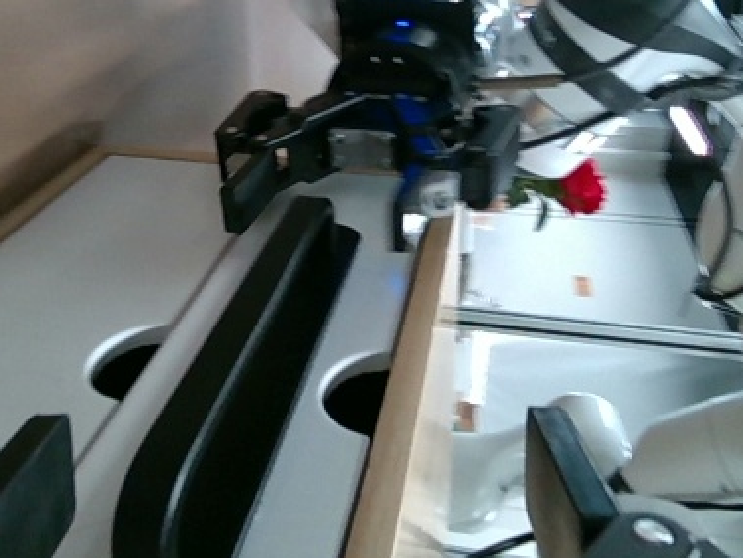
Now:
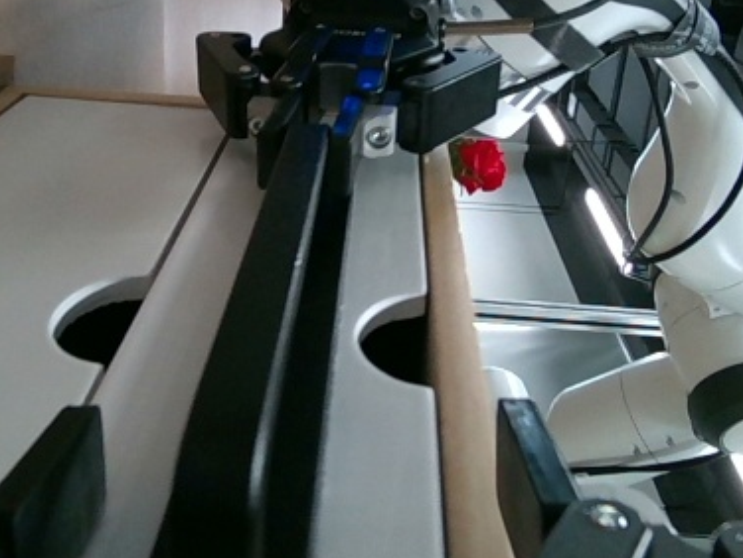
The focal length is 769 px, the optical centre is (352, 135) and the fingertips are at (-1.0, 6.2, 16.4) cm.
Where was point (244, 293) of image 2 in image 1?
[210, 348]
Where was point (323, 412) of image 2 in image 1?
[272, 451]
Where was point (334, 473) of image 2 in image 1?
[269, 503]
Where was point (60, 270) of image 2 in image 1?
[105, 318]
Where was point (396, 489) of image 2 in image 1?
[313, 519]
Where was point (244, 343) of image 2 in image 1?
[197, 391]
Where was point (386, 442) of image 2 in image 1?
[317, 479]
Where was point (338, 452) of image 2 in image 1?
[277, 485]
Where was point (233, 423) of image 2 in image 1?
[168, 456]
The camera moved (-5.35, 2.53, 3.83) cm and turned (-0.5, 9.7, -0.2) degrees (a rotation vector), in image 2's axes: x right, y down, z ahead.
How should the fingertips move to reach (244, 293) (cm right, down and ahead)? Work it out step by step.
Same point in image 1: (210, 348)
Lens distortion: small
With the camera's turn undone = (210, 348) rotated by (0.5, -9.7, 0.2) degrees = (69, 350)
Parallax in x = 69 - 244 = -175 px
Pixels from centre = 69 - 352 = -283 px
Depth = (focal length * move right - pixels from centre * move ahead) / parallax = (769 * (-5.35) - (-283) * 3.83) / (-175) = (-4114.15 - (-1083.89)) / (-175) = -3030.26 / (-175) = 17.3 cm
Right of the camera = (x - centre x) * depth / focal length = (244 - 352) * 17.3 / 769 = -2.4 cm
Down from the camera = (y - centre y) * depth / focal length = (293 - 135) * 17.3 / 769 = 3.6 cm
Offset = (right, down, depth) - fingertips = (-2.4, 3.6, 17.3) - (-1.0, 6.2, 16.4) = (-1.4, -2.6, 0.9) cm
Between the fingers? no
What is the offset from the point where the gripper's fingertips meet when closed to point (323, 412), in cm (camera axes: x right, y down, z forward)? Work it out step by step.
Same point in image 1: (272, 451)
Lens distortion: small
With the camera's turn undone = (272, 451) rotated by (0.5, -9.7, 0.2) degrees = (136, 453)
Parallax in x = 136 - 323 = -187 px
Pixels from centre = 136 - 352 = -216 px
Depth = (focal length * move right - pixels from centre * move ahead) / parallax = (769 * (-5.35) - (-216) * 3.83) / (-187) = (-4114.15 - (-827.28)) / (-187) = -3286.87 / (-187) = 17.6 cm
Right of the camera = (x - centre x) * depth / focal length = (323 - 352) * 17.6 / 769 = -0.7 cm
Down from the camera = (y - centre y) * depth / focal length = (412 - 135) * 17.6 / 769 = 6.3 cm
Offset = (right, down, depth) - fingertips = (-0.7, 6.3, 17.6) - (-1.0, 6.2, 16.4) = (0.3, 0.1, 1.2) cm
Between the fingers? maybe
